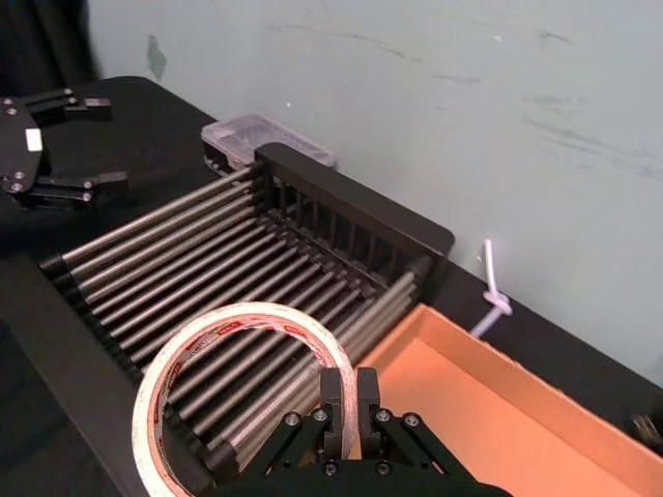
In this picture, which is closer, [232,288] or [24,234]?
[232,288]

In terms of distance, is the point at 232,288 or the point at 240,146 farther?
the point at 240,146

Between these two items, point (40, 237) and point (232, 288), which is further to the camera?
point (40, 237)

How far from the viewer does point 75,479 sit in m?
0.256

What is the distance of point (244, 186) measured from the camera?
0.401 metres

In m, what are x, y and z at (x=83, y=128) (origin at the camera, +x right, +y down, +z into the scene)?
(-0.369, -0.185, 0.595)

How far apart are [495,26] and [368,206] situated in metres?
0.164

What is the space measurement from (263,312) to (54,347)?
0.133m

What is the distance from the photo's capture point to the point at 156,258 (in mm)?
362

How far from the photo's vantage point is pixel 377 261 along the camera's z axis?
0.383 meters

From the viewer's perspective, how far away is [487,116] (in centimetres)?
33.7

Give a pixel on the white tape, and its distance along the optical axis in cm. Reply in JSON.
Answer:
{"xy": [250, 313], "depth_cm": 18.8}

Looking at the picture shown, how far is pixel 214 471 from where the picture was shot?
190 millimetres

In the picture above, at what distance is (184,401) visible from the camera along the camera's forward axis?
0.949 feet

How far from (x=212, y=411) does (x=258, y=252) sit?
0.172 m

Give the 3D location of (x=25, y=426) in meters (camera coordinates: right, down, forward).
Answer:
(-0.213, 0.119, 0.279)

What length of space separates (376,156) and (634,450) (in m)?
0.332

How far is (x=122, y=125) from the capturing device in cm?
60.7
